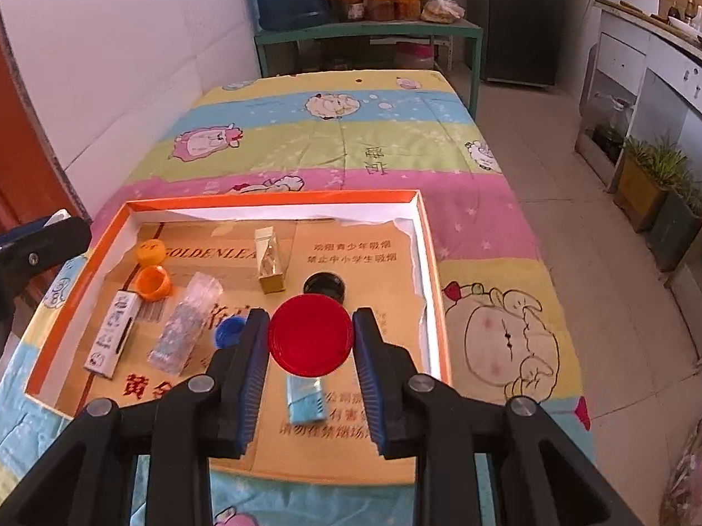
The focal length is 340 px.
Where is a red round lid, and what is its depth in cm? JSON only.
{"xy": [310, 335], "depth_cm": 11.5}
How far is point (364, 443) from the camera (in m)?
0.175
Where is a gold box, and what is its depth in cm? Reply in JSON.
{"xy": [269, 266], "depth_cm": 26.2}
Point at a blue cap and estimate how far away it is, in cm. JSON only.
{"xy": [230, 330], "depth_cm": 23.0}
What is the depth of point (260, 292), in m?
0.263
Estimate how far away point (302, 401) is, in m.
0.188
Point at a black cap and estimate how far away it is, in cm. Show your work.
Position in the image: (324, 285)
Opposite edges: (307, 279), (344, 291)
Span in the image = sqrt((344 - 307)**2 + (291 - 279)**2) = 39 px
Actual span ~ 2.9 cm
Depth = focal length * actual span / span in the image = 340 * 2.9 / 39 = 25.3 cm
